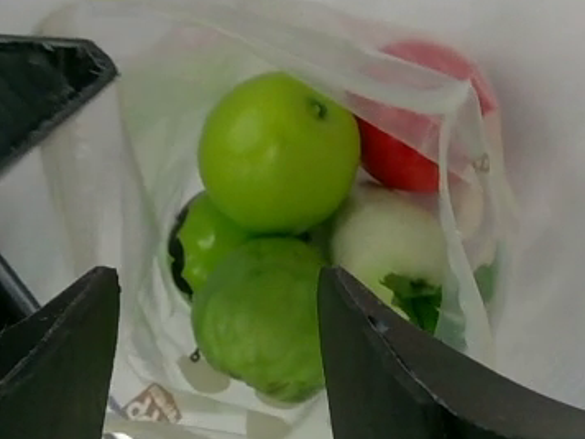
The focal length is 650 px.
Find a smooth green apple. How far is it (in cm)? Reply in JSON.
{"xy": [278, 152], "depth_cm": 29.4}
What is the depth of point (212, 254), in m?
0.330
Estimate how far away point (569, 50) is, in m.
0.360
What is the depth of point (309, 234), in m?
0.319
